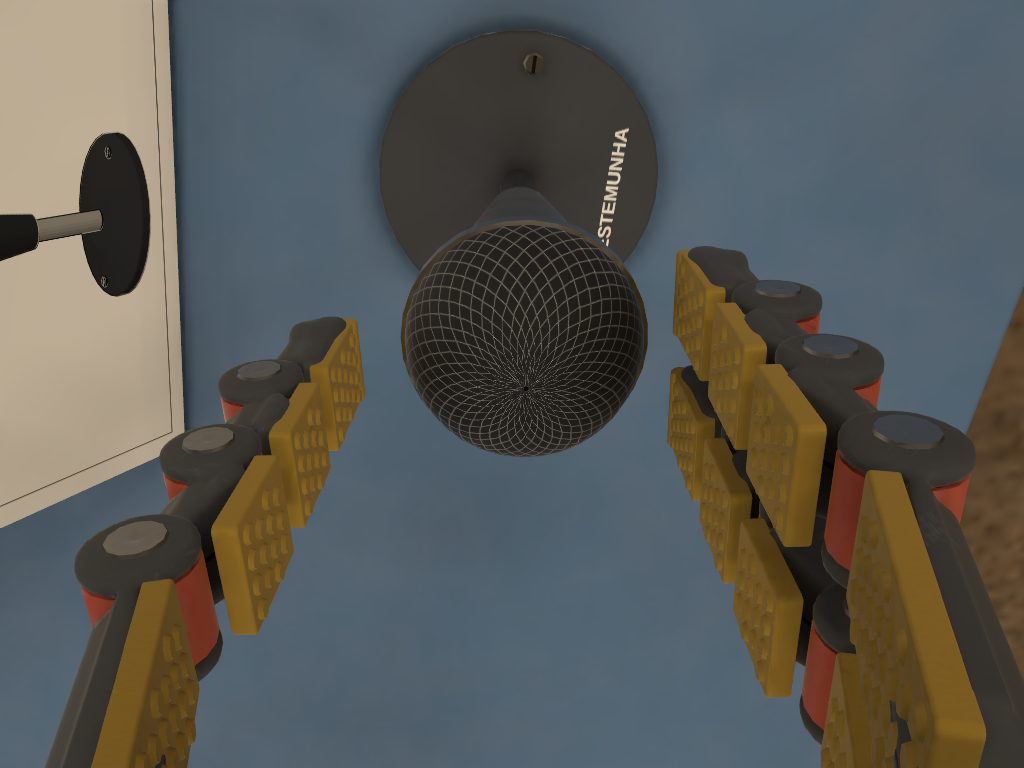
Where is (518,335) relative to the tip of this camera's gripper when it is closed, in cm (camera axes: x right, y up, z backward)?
(0.1, 1.1, 0.4)

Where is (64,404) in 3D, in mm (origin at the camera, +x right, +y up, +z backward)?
(-170, -8, -331)

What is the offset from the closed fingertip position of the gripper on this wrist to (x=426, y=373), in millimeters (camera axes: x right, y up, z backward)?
(-18, 4, -7)

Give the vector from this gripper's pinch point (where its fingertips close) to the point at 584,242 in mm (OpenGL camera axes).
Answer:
(14, 30, -9)

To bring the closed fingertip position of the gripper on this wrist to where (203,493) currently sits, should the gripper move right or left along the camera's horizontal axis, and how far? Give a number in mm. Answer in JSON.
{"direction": "left", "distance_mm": 44}

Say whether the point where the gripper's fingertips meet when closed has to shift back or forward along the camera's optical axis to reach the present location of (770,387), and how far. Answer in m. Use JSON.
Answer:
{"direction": "back", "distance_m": 0.052}

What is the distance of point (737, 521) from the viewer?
5.60 inches

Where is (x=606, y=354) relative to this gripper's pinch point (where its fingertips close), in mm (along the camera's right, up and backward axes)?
(18, 7, -2)

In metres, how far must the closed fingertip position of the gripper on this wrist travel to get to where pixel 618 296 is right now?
0.029

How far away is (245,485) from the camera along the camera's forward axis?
123 mm

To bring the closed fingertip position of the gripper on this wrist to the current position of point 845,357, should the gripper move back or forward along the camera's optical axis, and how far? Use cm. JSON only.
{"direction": "back", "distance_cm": 4.7}

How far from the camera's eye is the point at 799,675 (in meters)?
0.458

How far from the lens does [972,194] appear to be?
352 millimetres

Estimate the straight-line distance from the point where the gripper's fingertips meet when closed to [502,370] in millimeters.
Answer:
5

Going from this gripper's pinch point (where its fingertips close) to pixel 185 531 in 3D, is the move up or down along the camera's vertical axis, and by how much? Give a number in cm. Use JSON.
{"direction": "down", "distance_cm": 1.7}

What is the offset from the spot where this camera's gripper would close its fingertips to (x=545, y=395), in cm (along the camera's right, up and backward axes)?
(0.6, -0.1, 0.1)

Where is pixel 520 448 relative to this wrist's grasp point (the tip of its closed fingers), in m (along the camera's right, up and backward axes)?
(0.001, -0.012, -0.010)

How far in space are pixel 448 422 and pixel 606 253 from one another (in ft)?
0.157

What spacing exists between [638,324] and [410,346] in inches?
1.87

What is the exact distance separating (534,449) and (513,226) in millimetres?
46
